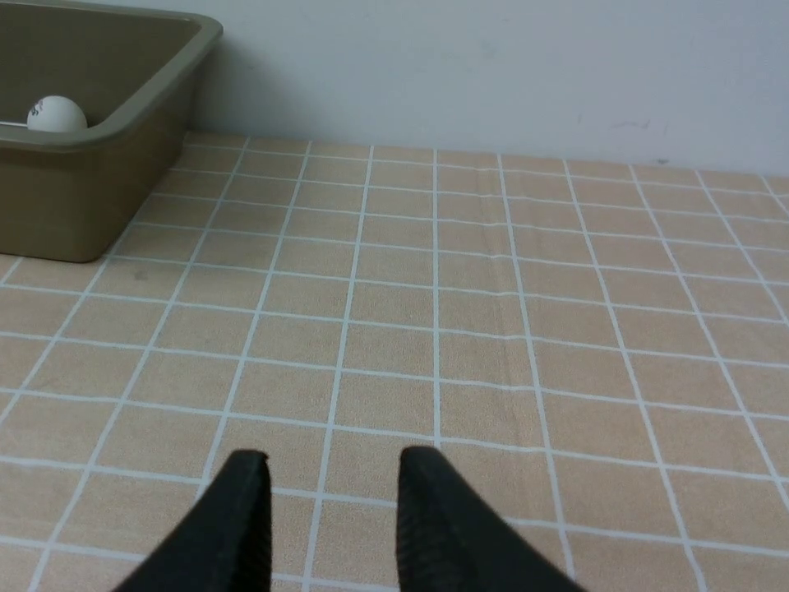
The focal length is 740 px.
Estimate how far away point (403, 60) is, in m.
0.544
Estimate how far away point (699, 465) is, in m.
0.319
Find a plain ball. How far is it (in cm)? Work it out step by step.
Pixel: (56, 116)
Opposite edges: (28, 113), (83, 113)
Size in the image = 83 - 28 = 55 px
Real size ≈ 3.6 cm
Distance from the camera = focal length × real size / size in the image = 740 × 3.6 / 55 = 48.4 cm
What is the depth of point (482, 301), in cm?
41.5
